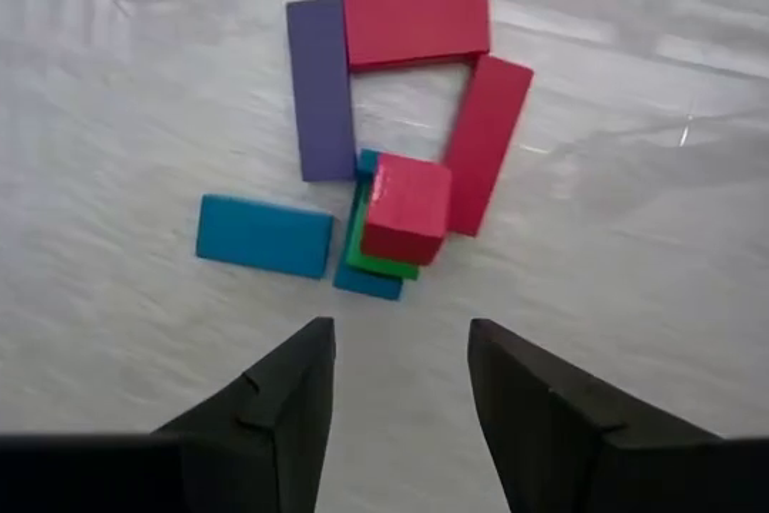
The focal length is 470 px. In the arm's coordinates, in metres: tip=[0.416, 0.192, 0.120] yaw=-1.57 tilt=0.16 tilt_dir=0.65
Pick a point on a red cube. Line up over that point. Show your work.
Red cube: pixel (407, 208)
Spot straight below the gripper: (413, 261)
Offset right in the image ≈ -0.002 m
Offset up in the image ≈ 0.022 m
Image right, in the arm's axes = (cos(yaw), sin(yaw)) = (cos(-1.57), sin(-1.57)) = (0.001, -1.000)
Image up, in the arm's axes = (-sin(yaw), cos(yaw)) = (1.000, 0.001)
Move = offset right × image right + offset up × image up = -0.002 × (0.001, -1.000) + 0.022 × (1.000, 0.001) = (0.022, 0.002) m
Goal = tip + move = (0.416, 0.192) + (0.022, 0.002) = (0.438, 0.194) m
Distance to move = √(0.022² + 0.002²) = 0.022 m
Lined up before the move (within 0.02 m)? 0.022 ≥ 0.02, so no
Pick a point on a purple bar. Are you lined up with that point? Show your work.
Purple bar: pixel (321, 89)
Spot straight below the gripper: (413, 261)
Offset right in the image ≈ -0.040 m
Offset up in the image ≈ 0.067 m
Image right, in the arm's axes = (cos(yaw), sin(yaw)) = (cos(-1.57), sin(-1.57)) = (0.001, -1.000)
Image up, in the arm's axes = (-sin(yaw), cos(yaw)) = (1.000, 0.001)
Move = offset right × image right + offset up × image up = -0.040 × (0.001, -1.000) + 0.067 × (1.000, 0.001) = (0.067, 0.040) m
Goal = tip + move = (0.416, 0.192) + (0.067, 0.040) = (0.483, 0.232) m
Distance to move = √(0.067² + 0.040²) = 0.078 m
Lined up (within 0.02 m)? 0.078 ≥ 0.02, so no
